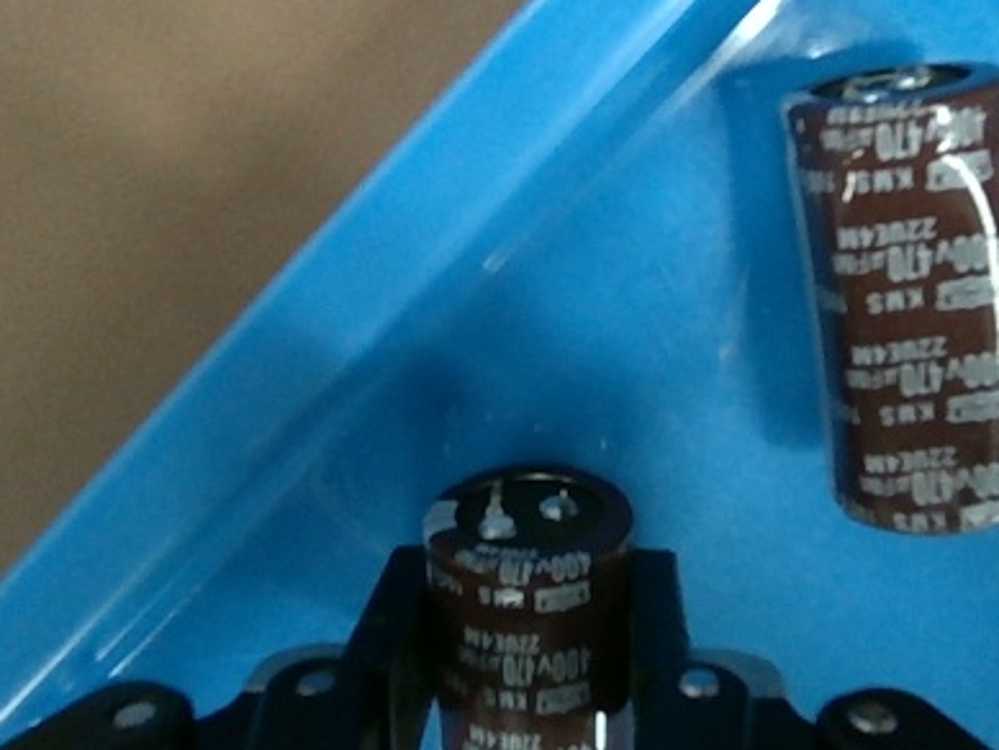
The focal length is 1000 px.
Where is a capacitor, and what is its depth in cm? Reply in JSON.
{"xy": [902, 150], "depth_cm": 12.2}
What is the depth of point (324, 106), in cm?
14.4
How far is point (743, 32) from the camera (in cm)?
14.2
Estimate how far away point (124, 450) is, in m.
0.122
